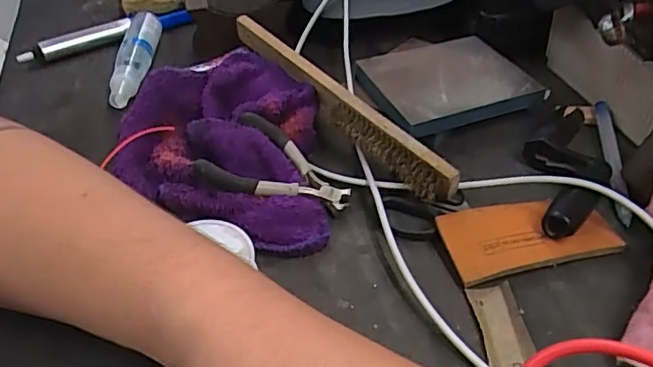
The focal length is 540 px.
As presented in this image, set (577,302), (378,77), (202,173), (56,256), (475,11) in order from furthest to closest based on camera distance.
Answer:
(475,11) > (378,77) > (202,173) > (577,302) > (56,256)

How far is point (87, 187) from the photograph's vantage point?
26.3cm

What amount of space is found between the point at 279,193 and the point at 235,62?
143 millimetres

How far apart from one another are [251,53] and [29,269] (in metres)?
0.252

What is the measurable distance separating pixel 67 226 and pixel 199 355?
0.322ft

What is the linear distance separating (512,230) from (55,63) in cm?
43.0

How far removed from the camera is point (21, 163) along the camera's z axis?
10.80 inches

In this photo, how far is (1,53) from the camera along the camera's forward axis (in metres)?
1.156

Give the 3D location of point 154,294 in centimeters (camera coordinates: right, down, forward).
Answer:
(-6.7, 4.4, 21.2)

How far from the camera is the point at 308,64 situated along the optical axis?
40.1 cm

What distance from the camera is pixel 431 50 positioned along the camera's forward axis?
47.5 centimetres

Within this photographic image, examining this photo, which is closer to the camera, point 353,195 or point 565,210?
point 565,210

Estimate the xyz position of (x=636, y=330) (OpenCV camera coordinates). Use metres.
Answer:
(0.156, 0.074, 0.270)

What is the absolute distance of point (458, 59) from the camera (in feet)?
1.518

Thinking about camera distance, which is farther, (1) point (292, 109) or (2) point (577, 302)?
(1) point (292, 109)

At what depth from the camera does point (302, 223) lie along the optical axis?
338 mm

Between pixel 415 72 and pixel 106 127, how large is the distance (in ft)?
0.847

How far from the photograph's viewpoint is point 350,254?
13.15 inches

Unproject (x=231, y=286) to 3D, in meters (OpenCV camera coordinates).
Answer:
(-0.037, 0.040, 0.210)

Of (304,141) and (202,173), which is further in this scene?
(304,141)

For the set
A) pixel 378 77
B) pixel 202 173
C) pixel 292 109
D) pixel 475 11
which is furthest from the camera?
pixel 475 11

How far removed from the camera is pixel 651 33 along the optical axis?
39.1 cm

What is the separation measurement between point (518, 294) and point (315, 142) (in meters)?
0.175
